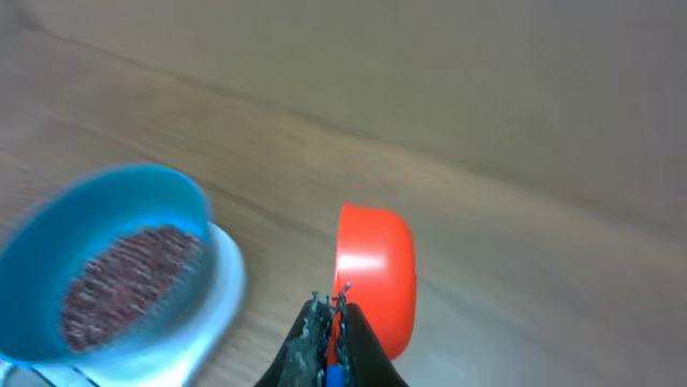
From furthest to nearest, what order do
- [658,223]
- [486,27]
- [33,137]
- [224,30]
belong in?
[33,137] → [224,30] → [658,223] → [486,27]

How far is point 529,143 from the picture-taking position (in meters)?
0.35

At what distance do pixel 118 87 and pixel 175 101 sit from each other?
13.4 cm

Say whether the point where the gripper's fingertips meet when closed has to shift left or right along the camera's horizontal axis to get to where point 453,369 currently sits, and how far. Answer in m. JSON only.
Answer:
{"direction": "right", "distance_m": 0.093}

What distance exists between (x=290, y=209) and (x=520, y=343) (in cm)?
26.3

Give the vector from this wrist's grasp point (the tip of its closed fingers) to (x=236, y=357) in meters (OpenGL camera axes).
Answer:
(-0.092, -0.111, -0.211)

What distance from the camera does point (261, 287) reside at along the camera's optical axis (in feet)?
1.14

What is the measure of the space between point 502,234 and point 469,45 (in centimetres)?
19.1

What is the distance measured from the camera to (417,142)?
1.423 ft

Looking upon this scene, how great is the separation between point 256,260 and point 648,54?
0.38m

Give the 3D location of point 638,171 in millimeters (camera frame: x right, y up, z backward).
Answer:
(273, 19, -317)

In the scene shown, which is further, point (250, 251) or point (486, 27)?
point (250, 251)

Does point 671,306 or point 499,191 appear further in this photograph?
point 499,191

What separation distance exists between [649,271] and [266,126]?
469 millimetres

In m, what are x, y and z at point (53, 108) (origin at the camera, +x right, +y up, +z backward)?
(-0.485, 0.141, -0.582)

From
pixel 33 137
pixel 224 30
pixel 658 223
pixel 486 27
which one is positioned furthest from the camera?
pixel 33 137

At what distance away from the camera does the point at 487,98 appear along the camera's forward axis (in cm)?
34.3

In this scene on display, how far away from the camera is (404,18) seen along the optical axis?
33.1 cm

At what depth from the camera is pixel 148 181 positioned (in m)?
0.32

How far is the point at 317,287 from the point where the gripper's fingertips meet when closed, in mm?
255

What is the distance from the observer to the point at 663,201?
0.32 meters

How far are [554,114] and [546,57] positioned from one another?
57 mm

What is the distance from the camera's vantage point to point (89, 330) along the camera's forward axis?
0.27 m

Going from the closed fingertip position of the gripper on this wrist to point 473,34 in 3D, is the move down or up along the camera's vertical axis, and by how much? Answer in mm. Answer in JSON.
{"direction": "up", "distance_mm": 174}

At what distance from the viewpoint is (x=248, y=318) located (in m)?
0.33

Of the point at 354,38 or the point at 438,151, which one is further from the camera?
the point at 438,151

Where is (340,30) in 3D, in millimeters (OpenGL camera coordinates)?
(0, 175, -377)
